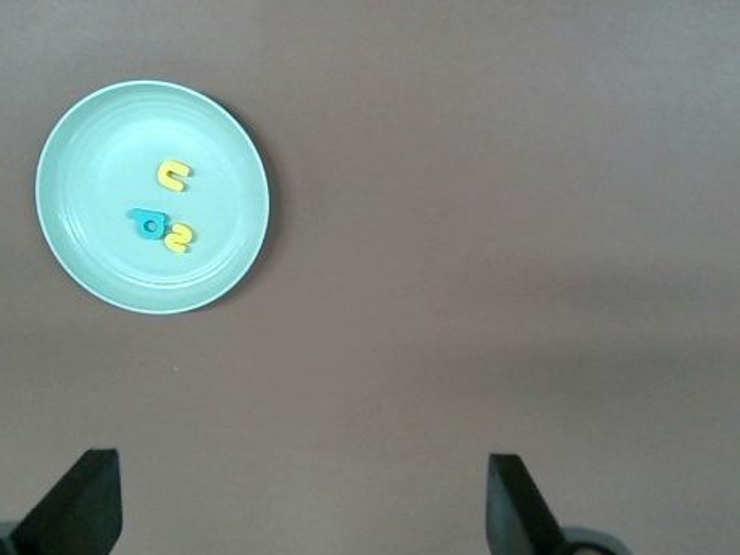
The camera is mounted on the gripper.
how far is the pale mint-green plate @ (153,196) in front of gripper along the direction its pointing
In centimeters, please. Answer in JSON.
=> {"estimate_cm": 39.2}
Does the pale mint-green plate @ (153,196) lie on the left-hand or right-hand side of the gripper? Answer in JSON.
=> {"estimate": "left"}
